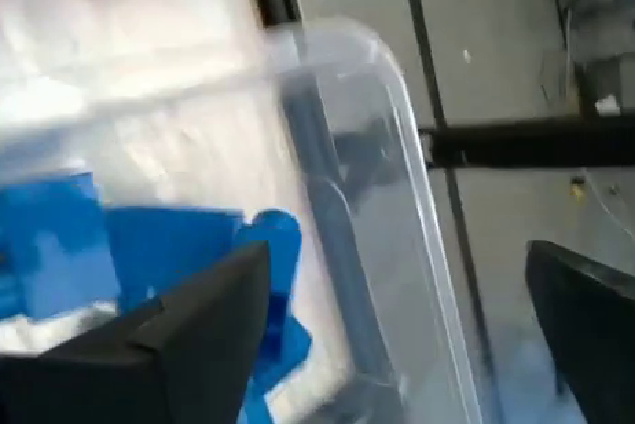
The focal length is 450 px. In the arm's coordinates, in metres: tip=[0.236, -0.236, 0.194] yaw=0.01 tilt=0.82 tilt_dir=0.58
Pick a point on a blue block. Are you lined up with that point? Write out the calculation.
Blue block: at (32, 225)
Where the gripper would land if lowered vertically: (193, 241)
Gap right in the image ≈ -0.057 m
Gap up in the image ≈ 0.008 m
Image right, in the arm's axes = (cos(yaw), sin(yaw)) = (cos(0.01), sin(0.01)) = (1.000, 0.010)
Image up, in the arm's axes = (-sin(yaw), cos(yaw)) = (-0.010, 1.000)
Move = gap right × image right + gap up × image up = -0.057 × (1.000, 0.010) + 0.008 × (-0.010, 1.000) = (-0.057, 0.007) m
New position = tip + move = (0.236, -0.236) + (-0.057, 0.007) = (0.179, -0.229) m
Length of the move = √((-0.057)² + 0.007²) = 0.057 m
Lined up (within 0.02 m)? 0.057 ≥ 0.02, so no
